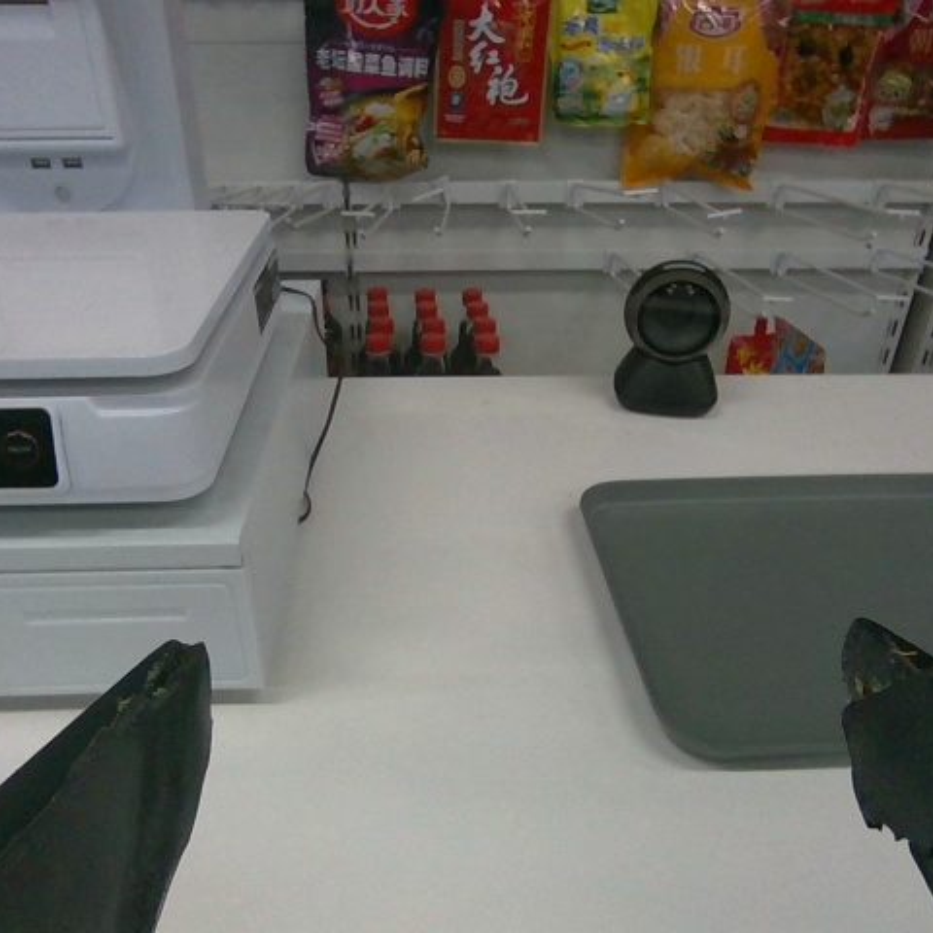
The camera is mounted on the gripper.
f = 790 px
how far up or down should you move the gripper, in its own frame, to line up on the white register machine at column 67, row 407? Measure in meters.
Move 0.067 meters down.
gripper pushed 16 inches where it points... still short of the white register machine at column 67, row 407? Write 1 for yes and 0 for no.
0
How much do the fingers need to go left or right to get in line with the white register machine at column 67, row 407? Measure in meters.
Something like 0.165 meters left.
